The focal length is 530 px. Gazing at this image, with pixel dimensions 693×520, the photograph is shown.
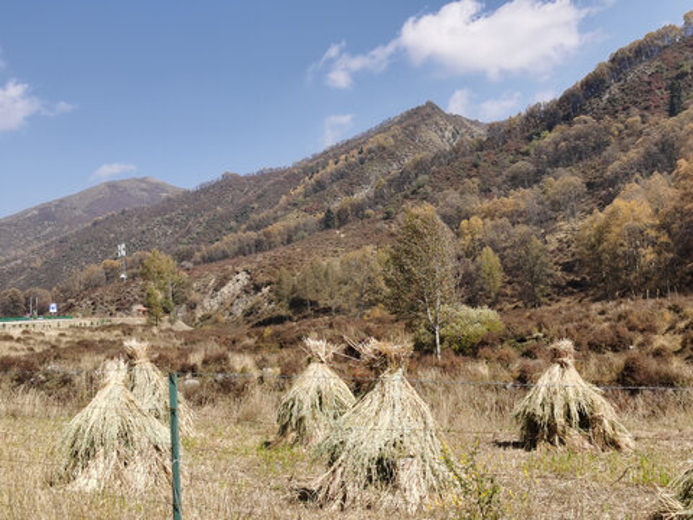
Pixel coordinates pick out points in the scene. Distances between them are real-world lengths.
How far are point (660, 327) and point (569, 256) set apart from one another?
1796 inches

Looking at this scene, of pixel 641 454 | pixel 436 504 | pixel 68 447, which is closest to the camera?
pixel 436 504

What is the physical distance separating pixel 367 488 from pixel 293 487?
1.19 meters

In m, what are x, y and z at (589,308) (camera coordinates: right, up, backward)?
(16.15, -3.23, -35.11)

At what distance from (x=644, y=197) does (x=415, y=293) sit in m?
53.5

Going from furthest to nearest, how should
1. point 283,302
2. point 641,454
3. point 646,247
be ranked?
point 283,302 > point 646,247 > point 641,454

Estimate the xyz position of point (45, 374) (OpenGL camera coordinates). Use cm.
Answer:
(-919, -352, -1652)

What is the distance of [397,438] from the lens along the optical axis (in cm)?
547

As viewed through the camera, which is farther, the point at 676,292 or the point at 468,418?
the point at 676,292

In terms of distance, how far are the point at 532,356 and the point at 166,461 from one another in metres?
17.0

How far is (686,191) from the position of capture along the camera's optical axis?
55.8 metres

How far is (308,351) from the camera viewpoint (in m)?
8.49

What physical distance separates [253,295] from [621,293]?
47.7 meters

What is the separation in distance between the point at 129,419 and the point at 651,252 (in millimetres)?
50746

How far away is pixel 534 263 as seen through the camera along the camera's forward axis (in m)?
55.3

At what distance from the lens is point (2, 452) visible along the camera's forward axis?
24.6 ft

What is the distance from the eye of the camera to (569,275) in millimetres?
62373

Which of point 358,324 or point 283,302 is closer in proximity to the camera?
point 358,324

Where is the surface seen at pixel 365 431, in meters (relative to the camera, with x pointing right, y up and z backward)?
(0.20, -1.77, -5.52)

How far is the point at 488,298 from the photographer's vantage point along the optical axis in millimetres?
58497

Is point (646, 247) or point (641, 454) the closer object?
point (641, 454)

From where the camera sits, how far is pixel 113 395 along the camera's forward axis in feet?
20.5

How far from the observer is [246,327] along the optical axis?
59144 millimetres
